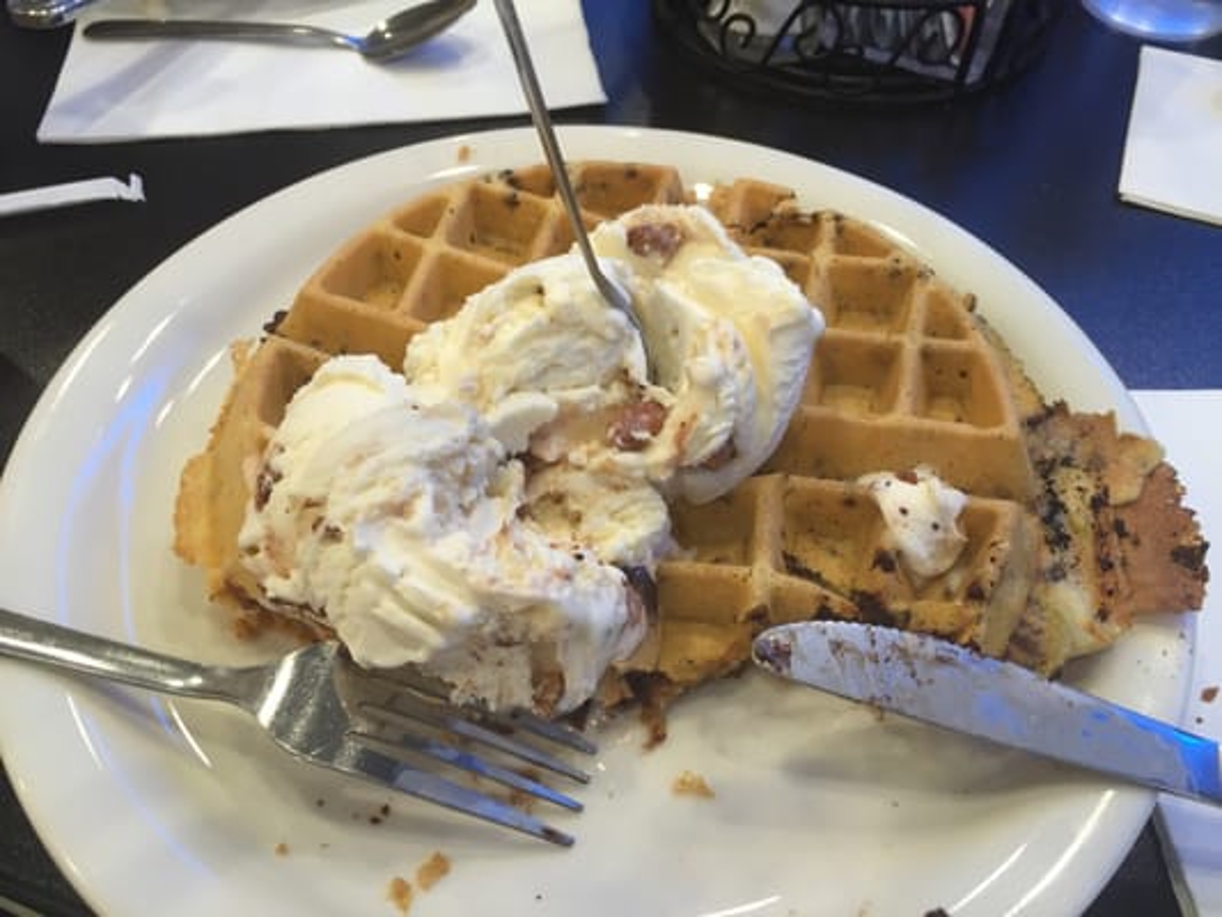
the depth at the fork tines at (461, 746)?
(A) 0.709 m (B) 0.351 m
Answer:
B
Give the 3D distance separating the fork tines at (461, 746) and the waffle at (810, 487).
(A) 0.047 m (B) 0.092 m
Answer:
B
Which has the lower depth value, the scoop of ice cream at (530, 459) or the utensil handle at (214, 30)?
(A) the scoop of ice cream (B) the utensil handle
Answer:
A
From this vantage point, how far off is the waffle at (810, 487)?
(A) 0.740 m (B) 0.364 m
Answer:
B
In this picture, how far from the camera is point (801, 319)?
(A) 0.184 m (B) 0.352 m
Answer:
B
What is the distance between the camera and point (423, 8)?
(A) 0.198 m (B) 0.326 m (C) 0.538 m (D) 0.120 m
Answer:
C
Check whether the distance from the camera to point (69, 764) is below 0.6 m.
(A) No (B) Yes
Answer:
B
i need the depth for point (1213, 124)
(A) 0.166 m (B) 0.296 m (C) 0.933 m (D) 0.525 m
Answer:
D
